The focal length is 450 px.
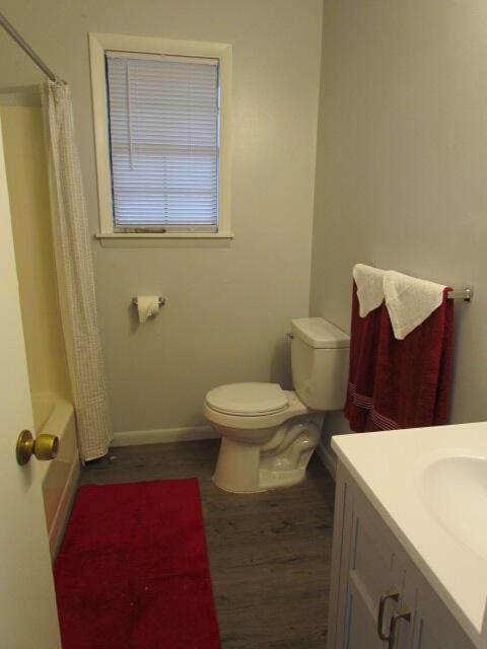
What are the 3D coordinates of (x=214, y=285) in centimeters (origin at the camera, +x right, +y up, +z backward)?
(-17, 22, -262)

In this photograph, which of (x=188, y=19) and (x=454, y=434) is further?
(x=188, y=19)

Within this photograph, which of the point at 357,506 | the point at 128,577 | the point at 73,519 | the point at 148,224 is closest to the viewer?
the point at 357,506

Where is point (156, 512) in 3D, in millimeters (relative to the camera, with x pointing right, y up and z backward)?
(-404, -877, -2117)

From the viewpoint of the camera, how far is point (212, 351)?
107 inches

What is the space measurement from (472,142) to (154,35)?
5.66 feet

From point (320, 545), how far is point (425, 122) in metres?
1.69

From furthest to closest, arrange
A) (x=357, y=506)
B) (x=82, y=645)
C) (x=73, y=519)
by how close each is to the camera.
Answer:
(x=73, y=519), (x=82, y=645), (x=357, y=506)

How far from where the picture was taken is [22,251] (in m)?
2.33

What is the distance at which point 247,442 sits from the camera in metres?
2.24

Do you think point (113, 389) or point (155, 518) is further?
point (113, 389)

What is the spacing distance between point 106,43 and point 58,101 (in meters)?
0.44

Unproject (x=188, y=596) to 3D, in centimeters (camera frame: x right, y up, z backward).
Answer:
(-20, -99, -166)

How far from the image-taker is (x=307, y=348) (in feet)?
7.28

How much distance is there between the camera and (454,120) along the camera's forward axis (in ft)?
4.52

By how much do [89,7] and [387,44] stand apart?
143cm

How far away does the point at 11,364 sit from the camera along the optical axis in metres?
0.82

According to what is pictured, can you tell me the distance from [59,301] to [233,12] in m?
1.73

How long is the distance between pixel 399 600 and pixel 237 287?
199 centimetres

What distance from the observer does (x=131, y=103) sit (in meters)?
2.34

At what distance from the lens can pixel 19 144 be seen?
2.23 meters

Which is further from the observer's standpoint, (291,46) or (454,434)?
(291,46)

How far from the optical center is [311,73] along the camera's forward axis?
2.44 m
